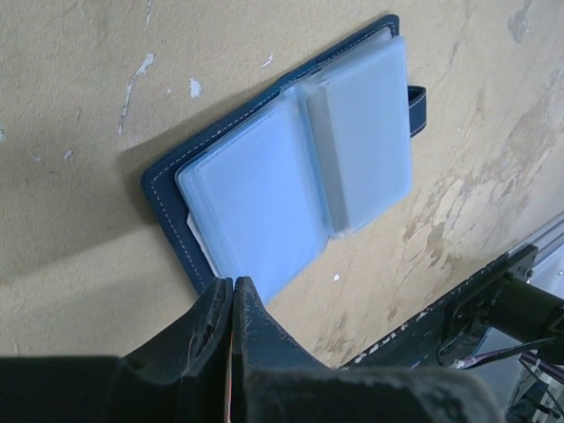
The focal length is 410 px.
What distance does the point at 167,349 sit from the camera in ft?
0.26

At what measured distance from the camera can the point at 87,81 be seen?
0.13 m

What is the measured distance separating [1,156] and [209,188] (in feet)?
0.23

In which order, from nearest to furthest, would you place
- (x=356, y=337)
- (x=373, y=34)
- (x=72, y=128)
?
(x=72, y=128), (x=373, y=34), (x=356, y=337)

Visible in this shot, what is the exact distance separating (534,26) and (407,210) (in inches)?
6.93

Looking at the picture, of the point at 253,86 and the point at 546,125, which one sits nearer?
the point at 253,86

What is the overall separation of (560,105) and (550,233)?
0.23m

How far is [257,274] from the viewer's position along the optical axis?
199mm

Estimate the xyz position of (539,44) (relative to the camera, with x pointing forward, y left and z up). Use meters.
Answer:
(0.344, -0.208, 0.136)

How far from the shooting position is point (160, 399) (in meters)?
0.04

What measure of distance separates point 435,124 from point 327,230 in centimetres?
11.8

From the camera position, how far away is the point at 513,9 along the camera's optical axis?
0.29m

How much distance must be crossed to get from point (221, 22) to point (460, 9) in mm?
171

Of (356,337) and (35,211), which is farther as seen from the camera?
(356,337)

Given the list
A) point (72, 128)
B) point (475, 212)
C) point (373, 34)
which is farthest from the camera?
point (475, 212)

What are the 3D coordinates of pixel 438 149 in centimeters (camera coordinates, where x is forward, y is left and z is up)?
(30.0, -11.2, 4.4)

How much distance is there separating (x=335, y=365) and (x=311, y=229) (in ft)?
0.51

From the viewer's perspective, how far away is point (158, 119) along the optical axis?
0.496 feet

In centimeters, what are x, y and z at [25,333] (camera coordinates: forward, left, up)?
(14.6, 9.7, -4.6)

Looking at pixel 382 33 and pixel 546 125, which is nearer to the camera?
pixel 382 33

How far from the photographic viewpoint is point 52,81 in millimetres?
123

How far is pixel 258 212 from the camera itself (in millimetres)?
185

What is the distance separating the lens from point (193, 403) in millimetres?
48
